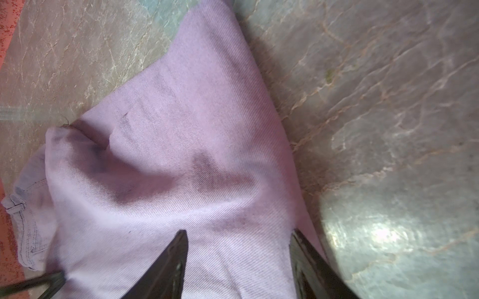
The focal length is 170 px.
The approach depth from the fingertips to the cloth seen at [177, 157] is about 68 mm.
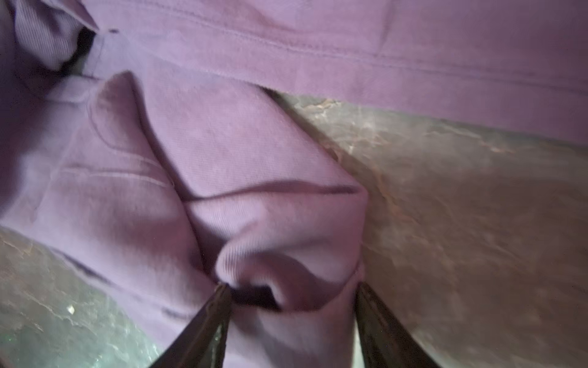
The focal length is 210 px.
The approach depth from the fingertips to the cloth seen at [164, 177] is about 43 mm.
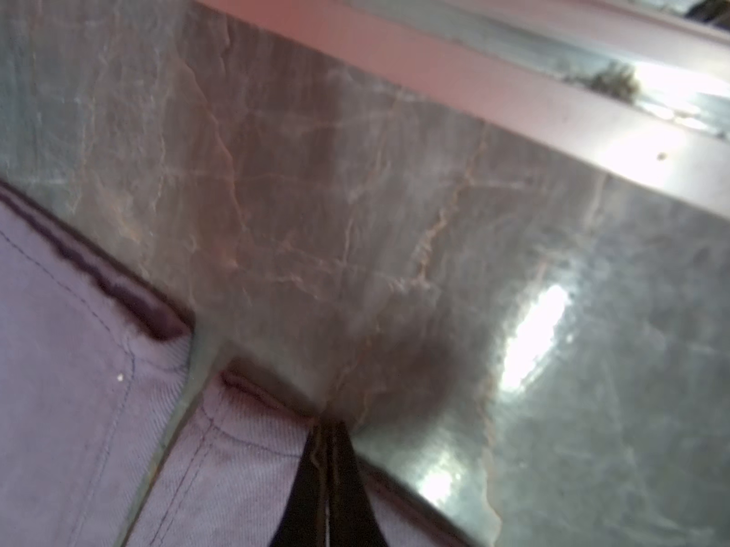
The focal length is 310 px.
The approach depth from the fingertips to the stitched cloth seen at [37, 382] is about 33 mm.
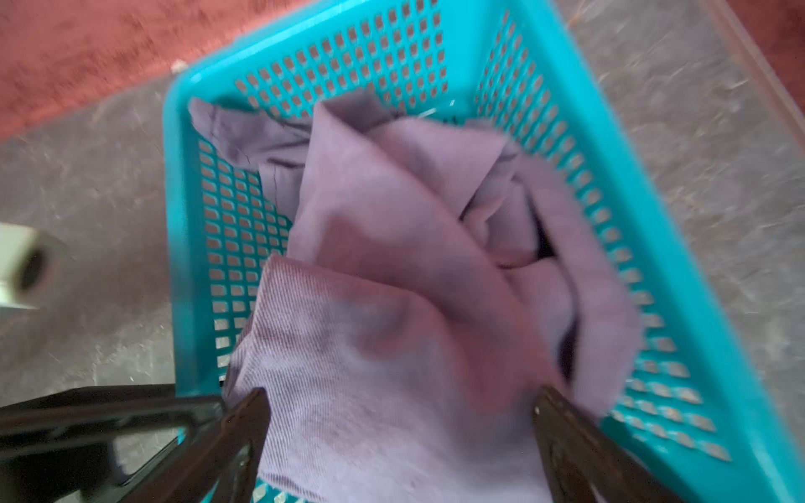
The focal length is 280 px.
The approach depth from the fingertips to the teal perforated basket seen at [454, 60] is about 225 mm.
